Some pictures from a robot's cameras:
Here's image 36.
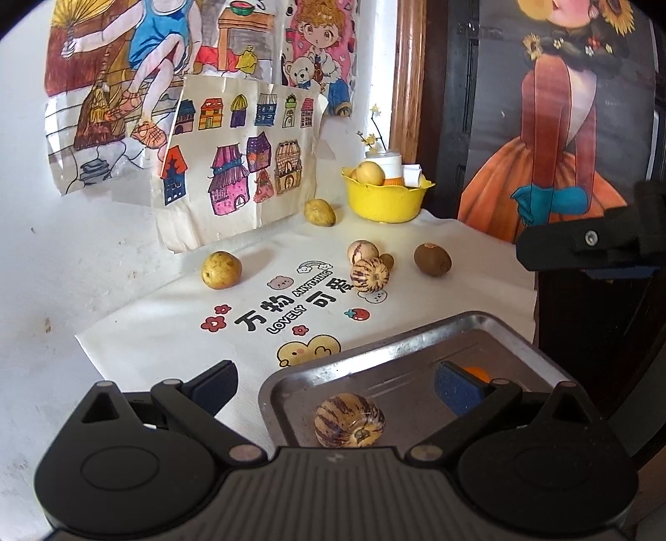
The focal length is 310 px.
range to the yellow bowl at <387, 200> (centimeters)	62.9
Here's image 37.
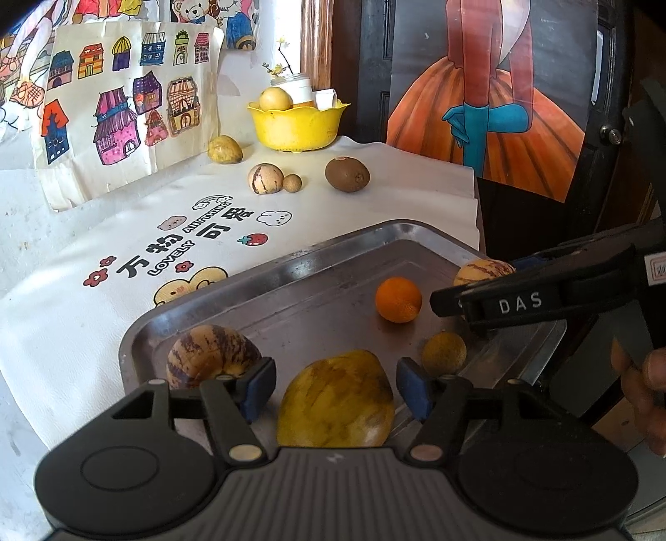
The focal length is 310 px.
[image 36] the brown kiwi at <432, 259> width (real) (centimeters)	6.4
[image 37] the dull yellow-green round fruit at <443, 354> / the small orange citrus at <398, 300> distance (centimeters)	5.2
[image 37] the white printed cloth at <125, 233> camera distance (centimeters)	32.6
